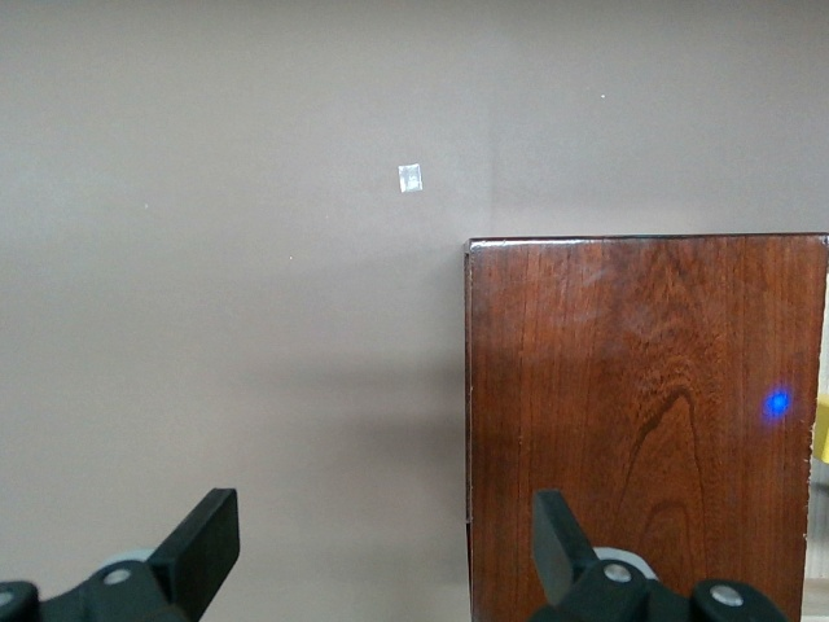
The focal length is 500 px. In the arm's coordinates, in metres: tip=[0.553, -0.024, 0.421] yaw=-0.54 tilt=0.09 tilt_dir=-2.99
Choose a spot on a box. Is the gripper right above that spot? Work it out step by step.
Box: at (648, 415)
Where the gripper would land: (435, 316)
Gap right in the image: about 0.167 m
Gap up in the image: about -0.045 m
Image right, in the arm's axes = (cos(yaw), sin(yaw)) = (cos(-0.54), sin(-0.54)) = (0.858, -0.514)
Image up, in the arm's axes = (-sin(yaw), cos(yaw)) = (0.514, 0.858)
Move = gap right * image right + gap up * image up = 0.167 * (0.858, -0.514) + (-0.045) * (0.514, 0.858) = (0.120, -0.124) m
New position = tip + move = (0.553, -0.024) + (0.120, -0.124) = (0.673, -0.148) m
Length of the move = sqrt(0.120^2 + (-0.124)^2) = 0.173 m
Lined up (within 0.02 m)? 0.173 >= 0.02, so no
